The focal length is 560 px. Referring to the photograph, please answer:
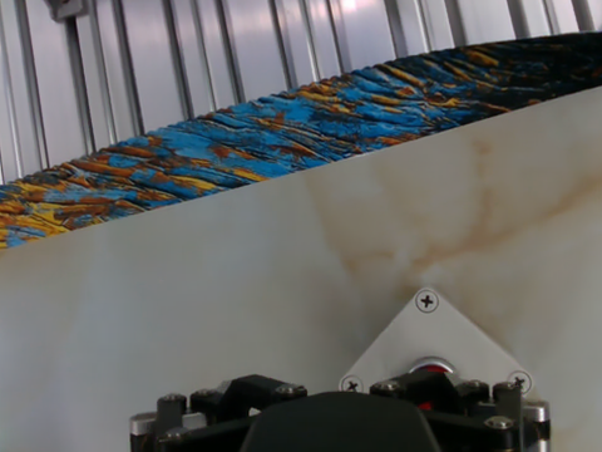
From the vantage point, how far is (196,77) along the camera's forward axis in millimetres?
430

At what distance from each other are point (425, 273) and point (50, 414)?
0.961ft

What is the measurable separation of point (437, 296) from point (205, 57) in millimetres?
255

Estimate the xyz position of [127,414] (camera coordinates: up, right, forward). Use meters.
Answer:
(-0.136, -0.124, 0.417)

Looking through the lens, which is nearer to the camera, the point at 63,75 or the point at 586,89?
the point at 586,89

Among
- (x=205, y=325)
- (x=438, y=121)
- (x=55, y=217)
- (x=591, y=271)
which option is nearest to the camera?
(x=591, y=271)

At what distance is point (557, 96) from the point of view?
36.3 centimetres

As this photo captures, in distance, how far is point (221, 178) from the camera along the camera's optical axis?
1.369 ft

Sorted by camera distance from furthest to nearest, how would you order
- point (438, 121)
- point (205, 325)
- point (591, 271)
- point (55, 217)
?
1. point (55, 217)
2. point (205, 325)
3. point (438, 121)
4. point (591, 271)

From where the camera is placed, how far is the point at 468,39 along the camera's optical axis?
15.10 inches

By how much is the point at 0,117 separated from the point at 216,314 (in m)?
0.235

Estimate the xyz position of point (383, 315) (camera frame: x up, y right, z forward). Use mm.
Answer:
(-61, 56, 381)

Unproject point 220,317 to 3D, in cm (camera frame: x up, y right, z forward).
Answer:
(-6.5, -5.7, 40.8)

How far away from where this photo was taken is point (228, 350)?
0.404m

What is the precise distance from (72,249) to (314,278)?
0.186m

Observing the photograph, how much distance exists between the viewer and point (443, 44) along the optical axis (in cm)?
38.7

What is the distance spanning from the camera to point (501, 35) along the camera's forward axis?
37.8cm

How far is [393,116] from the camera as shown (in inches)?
15.37

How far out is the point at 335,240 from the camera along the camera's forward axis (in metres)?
0.393

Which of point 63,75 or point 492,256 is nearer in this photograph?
point 492,256

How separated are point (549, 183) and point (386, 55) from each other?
0.142 metres

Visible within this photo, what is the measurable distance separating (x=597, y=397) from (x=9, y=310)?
42.1 centimetres

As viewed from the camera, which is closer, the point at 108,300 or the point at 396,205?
the point at 396,205
